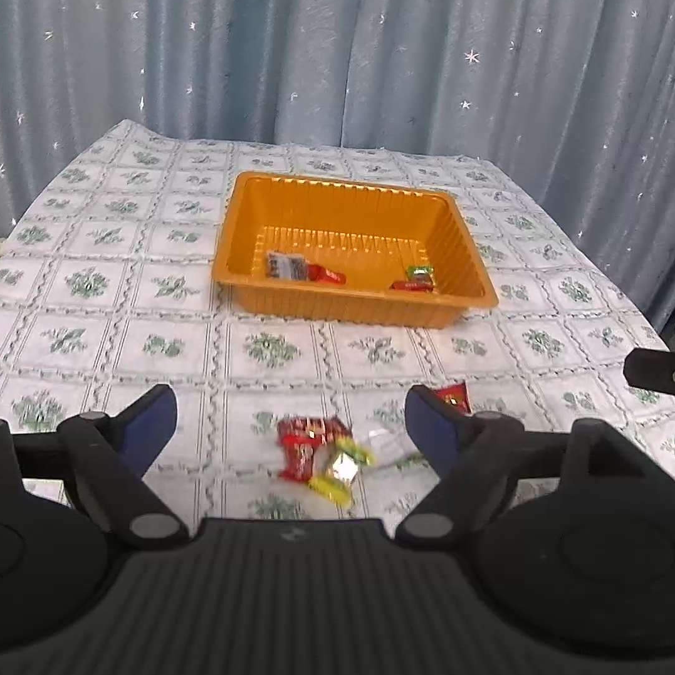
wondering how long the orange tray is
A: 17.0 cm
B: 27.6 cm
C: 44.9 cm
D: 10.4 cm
B
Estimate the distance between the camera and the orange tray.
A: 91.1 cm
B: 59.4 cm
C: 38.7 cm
B
